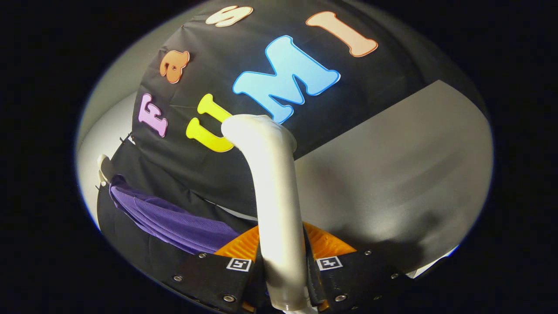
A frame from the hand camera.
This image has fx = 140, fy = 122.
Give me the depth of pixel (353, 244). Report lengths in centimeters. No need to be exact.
16cm, roughly.
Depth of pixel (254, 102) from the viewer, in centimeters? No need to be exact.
The camera is 53cm from pixel (254, 102).
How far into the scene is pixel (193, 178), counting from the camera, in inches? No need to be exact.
34in from the camera.
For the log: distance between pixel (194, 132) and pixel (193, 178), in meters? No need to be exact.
I get 0.40m.
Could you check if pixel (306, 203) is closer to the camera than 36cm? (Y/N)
Y
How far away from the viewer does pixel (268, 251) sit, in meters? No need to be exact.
Estimated at 0.08m.
